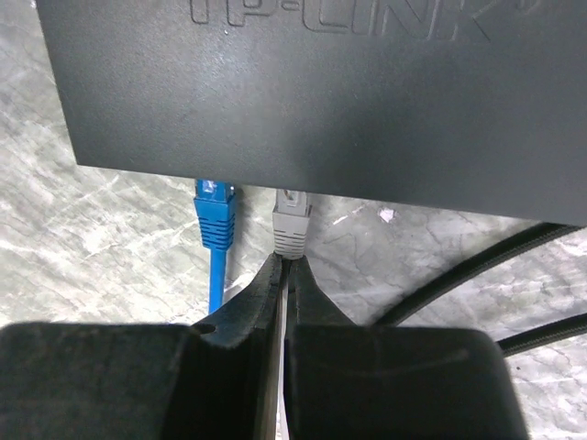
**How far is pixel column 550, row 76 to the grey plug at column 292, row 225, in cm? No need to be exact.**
about 9 cm

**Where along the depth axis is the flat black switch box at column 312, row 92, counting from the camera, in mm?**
about 97 mm

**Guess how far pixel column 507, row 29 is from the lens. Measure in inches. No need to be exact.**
about 3 in

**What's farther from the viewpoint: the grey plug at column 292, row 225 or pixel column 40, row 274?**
pixel column 40, row 274

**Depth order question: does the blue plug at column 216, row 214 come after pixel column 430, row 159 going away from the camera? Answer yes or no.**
yes

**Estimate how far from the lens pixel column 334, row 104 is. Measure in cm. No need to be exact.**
about 10 cm

